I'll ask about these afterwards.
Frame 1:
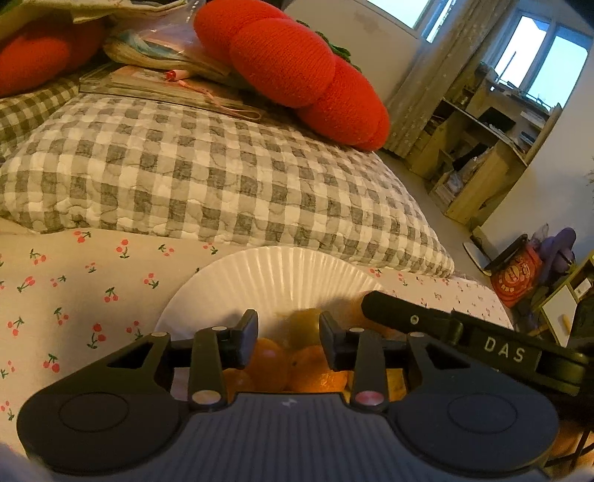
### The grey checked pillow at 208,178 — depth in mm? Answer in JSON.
{"estimate_mm": 222}

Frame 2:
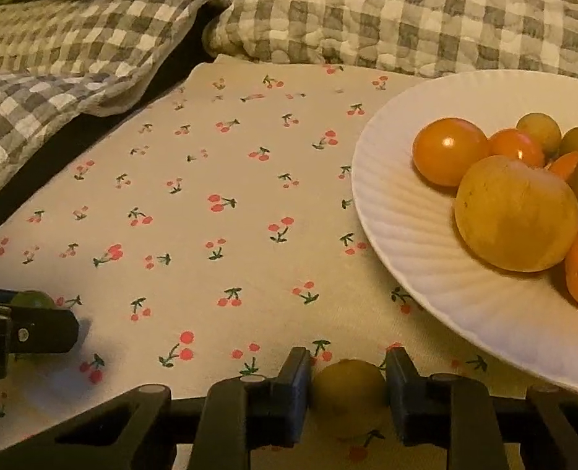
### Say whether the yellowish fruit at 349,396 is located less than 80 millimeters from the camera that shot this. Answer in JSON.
{"estimate": false}

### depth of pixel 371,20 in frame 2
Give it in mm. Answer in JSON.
{"estimate_mm": 314}

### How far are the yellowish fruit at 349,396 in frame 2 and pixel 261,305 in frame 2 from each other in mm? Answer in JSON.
{"estimate_mm": 81}

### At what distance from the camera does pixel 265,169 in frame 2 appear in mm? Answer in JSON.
{"estimate_mm": 264}

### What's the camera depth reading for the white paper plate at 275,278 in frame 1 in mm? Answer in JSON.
{"estimate_mm": 204}

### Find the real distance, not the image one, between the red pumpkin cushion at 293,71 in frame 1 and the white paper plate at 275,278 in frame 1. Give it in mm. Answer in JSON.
{"estimate_mm": 228}

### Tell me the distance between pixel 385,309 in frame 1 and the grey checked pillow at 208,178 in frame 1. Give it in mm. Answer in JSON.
{"estimate_mm": 172}

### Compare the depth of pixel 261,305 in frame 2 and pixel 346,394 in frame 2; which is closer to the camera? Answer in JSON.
{"estimate": "pixel 346,394 in frame 2"}

